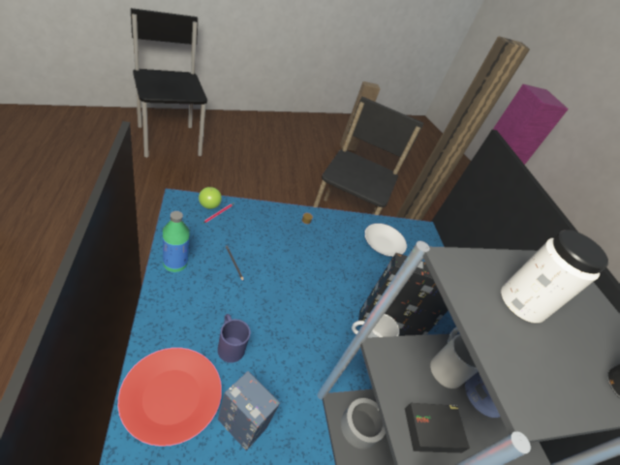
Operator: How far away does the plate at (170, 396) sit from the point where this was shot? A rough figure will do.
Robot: about 0.87 metres
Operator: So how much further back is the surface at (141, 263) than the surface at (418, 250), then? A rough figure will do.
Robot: about 1.59 metres
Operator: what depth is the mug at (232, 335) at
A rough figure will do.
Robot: about 1.00 metres
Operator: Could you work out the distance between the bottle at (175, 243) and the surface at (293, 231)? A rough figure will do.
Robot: about 0.44 metres
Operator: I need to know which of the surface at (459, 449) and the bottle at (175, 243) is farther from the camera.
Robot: the bottle at (175, 243)
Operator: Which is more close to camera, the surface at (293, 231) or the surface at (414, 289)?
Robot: the surface at (414, 289)
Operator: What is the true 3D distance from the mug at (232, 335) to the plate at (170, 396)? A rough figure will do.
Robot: about 0.20 metres
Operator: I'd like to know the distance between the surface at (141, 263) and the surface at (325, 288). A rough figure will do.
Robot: about 1.37 metres
